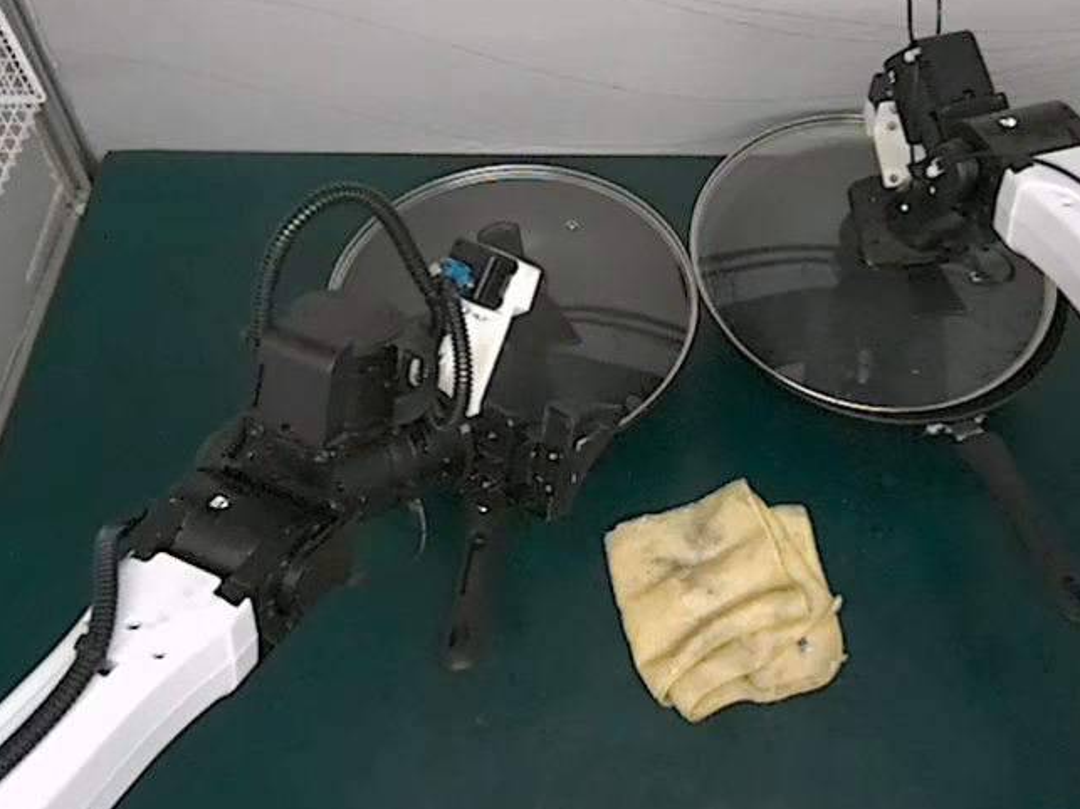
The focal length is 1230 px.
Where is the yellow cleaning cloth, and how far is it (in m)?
(726, 600), 0.922 m
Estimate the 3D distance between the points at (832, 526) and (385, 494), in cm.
44.0
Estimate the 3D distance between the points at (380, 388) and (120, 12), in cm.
68.0
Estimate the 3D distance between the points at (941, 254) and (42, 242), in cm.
86.0
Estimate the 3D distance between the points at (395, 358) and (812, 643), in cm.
44.9
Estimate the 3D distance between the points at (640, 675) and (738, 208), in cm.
40.8
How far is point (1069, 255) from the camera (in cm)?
67.8
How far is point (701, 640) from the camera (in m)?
0.89
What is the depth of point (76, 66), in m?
1.17
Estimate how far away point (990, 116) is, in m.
0.75
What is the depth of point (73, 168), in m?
1.23
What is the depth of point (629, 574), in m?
0.94
